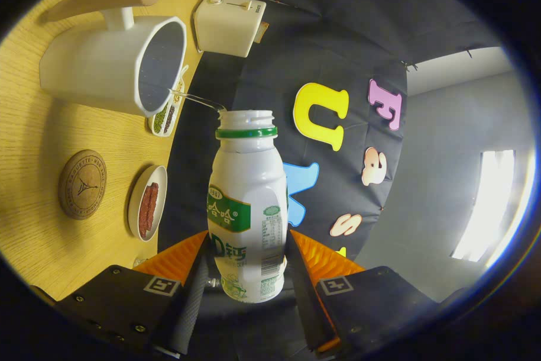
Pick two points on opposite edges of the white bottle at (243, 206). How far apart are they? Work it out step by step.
Physical size ≈ 4.8 cm
Endpoints: (207, 207), (286, 205)
Size in pixels = √((286 - 207)² + (207 - 205)²) = 79 px
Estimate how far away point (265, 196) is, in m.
0.104
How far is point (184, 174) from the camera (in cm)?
78.0
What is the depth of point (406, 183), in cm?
119.9
